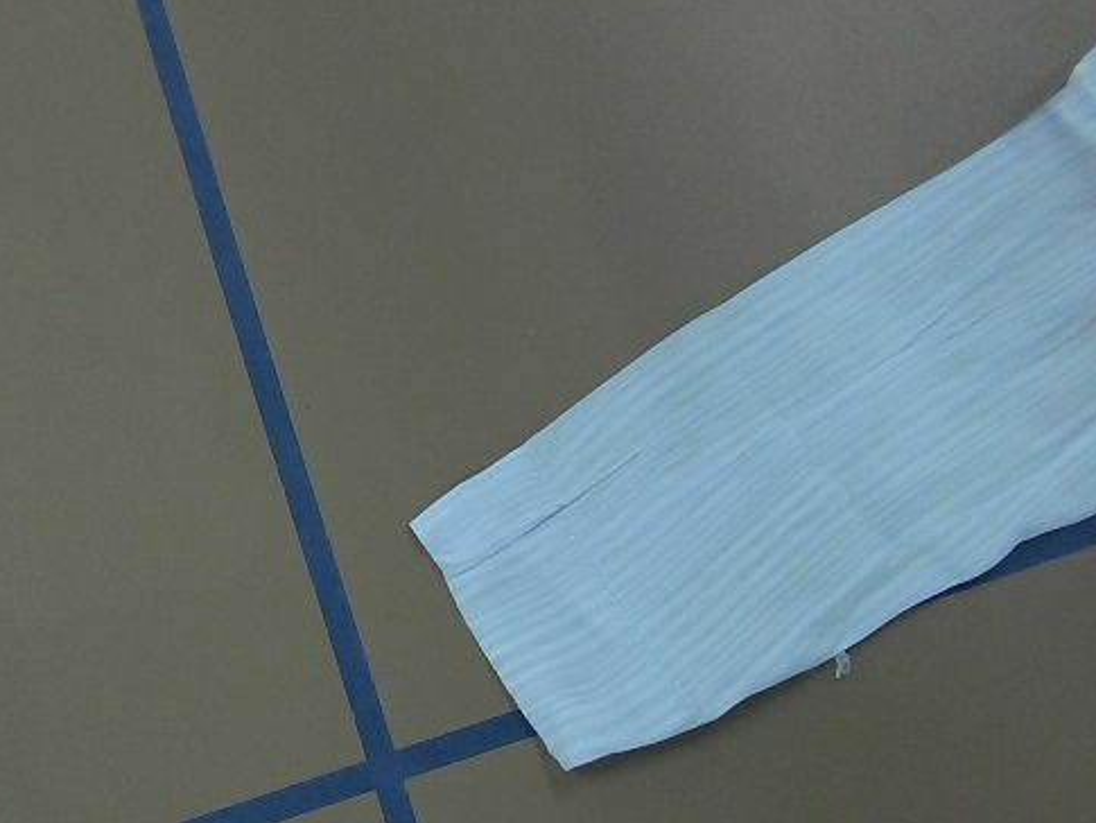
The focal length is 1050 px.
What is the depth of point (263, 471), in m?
0.371
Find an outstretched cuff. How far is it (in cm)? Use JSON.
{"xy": [674, 611], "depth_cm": 35.5}
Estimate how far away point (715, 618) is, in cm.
35.4
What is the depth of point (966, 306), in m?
0.373
